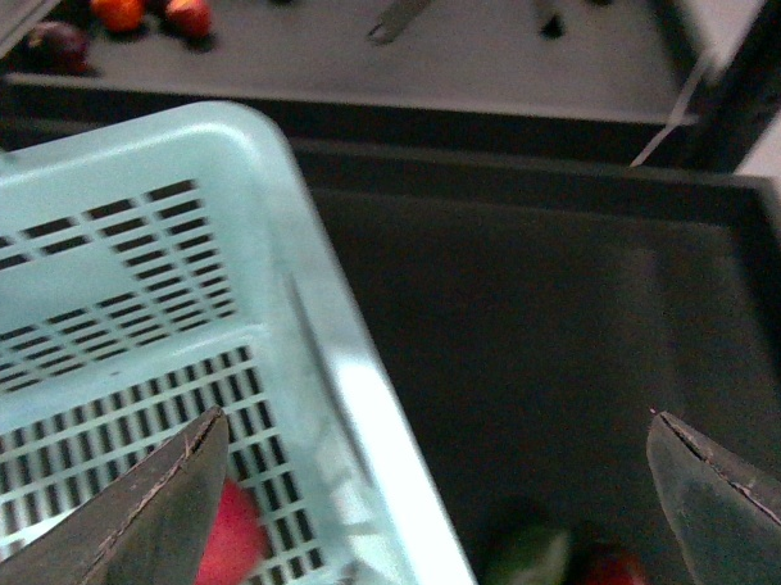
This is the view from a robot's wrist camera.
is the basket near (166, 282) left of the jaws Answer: yep
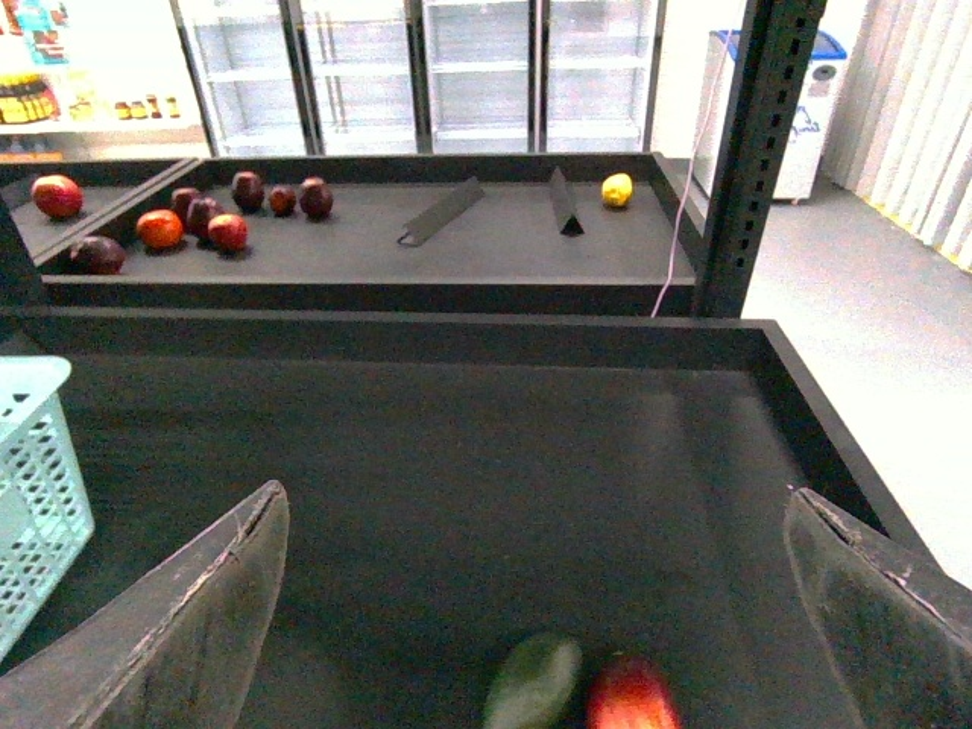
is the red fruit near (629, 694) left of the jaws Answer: nope
